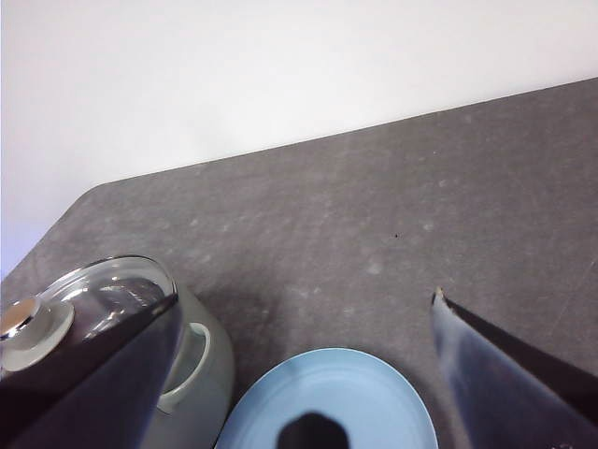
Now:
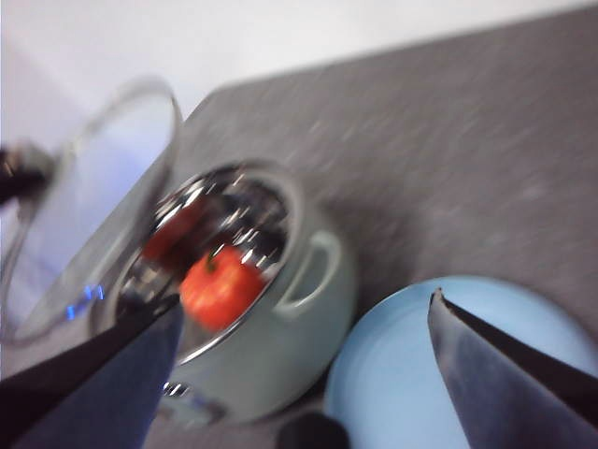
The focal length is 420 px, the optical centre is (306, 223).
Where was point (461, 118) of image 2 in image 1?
[318, 211]
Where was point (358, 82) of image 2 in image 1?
[232, 181]
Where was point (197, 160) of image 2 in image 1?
[71, 260]
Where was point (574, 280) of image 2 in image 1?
[407, 339]
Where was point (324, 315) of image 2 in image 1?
[201, 402]
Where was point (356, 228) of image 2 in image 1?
[234, 315]
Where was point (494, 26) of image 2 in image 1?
[339, 136]
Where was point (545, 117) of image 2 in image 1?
[379, 208]
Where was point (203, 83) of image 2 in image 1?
[79, 182]
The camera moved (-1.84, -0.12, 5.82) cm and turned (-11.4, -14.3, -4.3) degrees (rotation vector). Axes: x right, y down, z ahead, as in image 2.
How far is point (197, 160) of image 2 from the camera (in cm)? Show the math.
Same point in image 1: (71, 260)
Lens distortion: small
Without the rotation = (71, 260) rotated by (11.4, 14.3, 4.3) degrees = (194, 164)
Parallax in y = 164 - 160 = 4 px, too small to triangulate
Estimated depth ≈ 84.6 cm
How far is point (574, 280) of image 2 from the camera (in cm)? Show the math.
Same point in image 1: (407, 339)
Lens distortion: small
Without the rotation = (407, 339) rotated by (11.4, 14.3, 4.3) degrees = (515, 271)
Parallax in x = 515 - 574 = -59 px
Pixels from centre = 515 - 306 = 209 px
Depth = (focal length · move right - pixels from centre · move ahead) / parallax = (420 · (-1.84) - 209 · 5.82) / (-59) = (-772.8 - 1216.38) / (-59) = -1989.18 / (-59) = 33.7 cm
